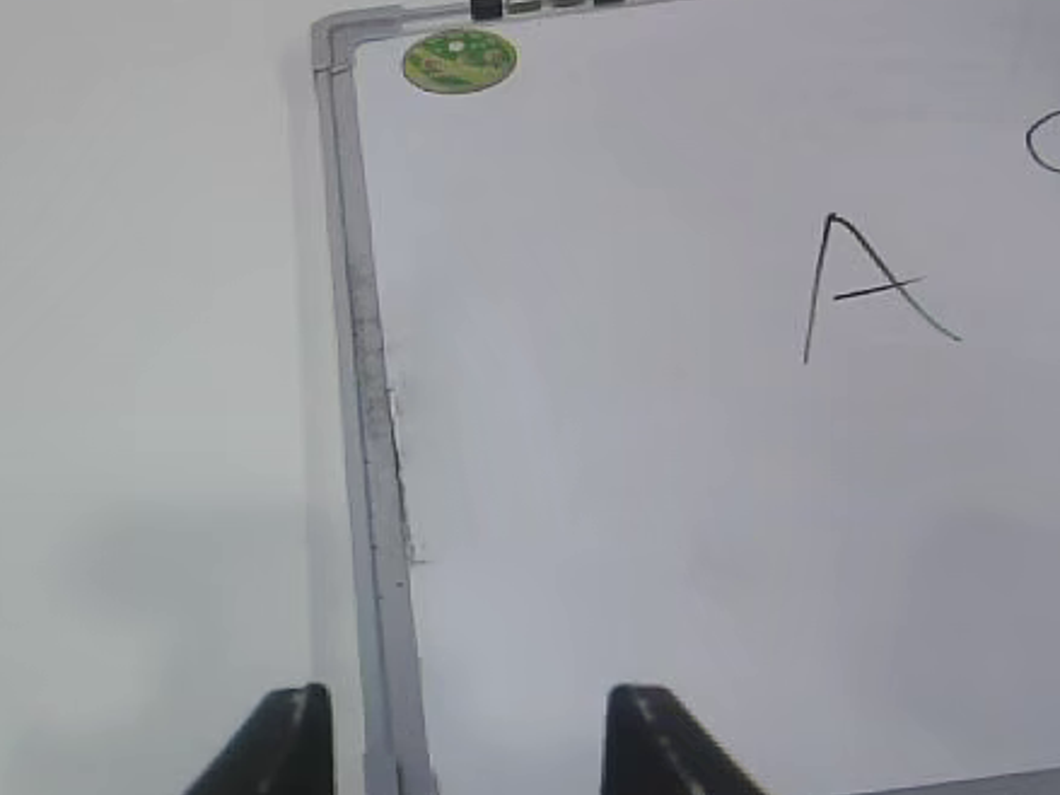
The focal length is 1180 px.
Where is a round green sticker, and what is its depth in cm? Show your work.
Pixel: (462, 61)
Opposite edges: (404, 61), (515, 61)
Span in the image = 515 - 404 = 111 px
Real span: about 5.3 cm
Distance = focal length * real span / span in the image = 1180 * 5.3 / 111 = 56.3 cm
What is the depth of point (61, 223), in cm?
52.1
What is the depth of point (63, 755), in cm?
35.2
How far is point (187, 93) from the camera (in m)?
0.581
